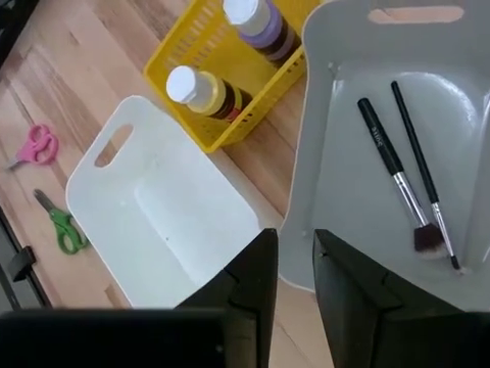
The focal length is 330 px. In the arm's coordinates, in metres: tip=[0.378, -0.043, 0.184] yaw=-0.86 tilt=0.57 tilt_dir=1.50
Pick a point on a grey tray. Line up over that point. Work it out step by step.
Grey tray: at (346, 205)
Where the gripper would land: (369, 215)
Offset right in the picture ≈ -0.019 m
Offset up in the picture ≈ 0.007 m
Picture right, in the arm's axes = (cos(yaw), sin(yaw)) = (cos(-0.86), sin(-0.86)) = (0.652, -0.758)
Picture up, in the arm's axes = (-sin(yaw), cos(yaw)) = (0.758, 0.652)
Move = offset right × picture right + offset up × picture up = -0.019 × (0.652, -0.758) + 0.007 × (0.758, 0.652) = (-0.007, 0.019) m
New position = tip + move = (0.378, -0.043) + (-0.007, 0.019) = (0.371, -0.024) m
Length of the move = √((-0.007)² + 0.019²) = 0.02025 m
Lined up already (within 0.02 m)? 0.02025 ≥ 0.02, so no
